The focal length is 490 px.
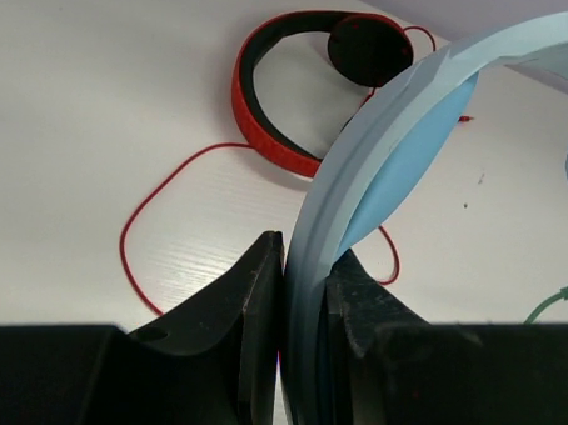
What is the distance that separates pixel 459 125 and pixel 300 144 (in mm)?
214

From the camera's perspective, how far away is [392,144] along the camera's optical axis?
0.112 meters

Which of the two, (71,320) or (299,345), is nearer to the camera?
(299,345)

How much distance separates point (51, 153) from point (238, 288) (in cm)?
32.4

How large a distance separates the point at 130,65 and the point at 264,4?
0.162 meters

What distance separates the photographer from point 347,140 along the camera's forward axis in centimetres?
11.9

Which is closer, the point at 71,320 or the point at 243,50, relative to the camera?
the point at 71,320

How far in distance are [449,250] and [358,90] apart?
19.1 centimetres

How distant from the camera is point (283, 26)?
45.4 centimetres

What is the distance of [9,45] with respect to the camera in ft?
1.270

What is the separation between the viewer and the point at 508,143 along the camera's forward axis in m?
0.574

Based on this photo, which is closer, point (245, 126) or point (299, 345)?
point (299, 345)

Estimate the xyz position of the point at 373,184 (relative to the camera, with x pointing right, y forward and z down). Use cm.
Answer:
(2.2, 11.7, -0.7)

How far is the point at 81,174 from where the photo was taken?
377mm

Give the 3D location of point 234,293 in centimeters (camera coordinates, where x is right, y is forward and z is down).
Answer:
(-0.9, 9.7, 1.6)

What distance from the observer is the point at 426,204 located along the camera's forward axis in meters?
0.493

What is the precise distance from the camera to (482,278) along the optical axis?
48.9cm

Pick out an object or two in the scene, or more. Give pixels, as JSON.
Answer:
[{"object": "red cable", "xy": [124, 235]}]
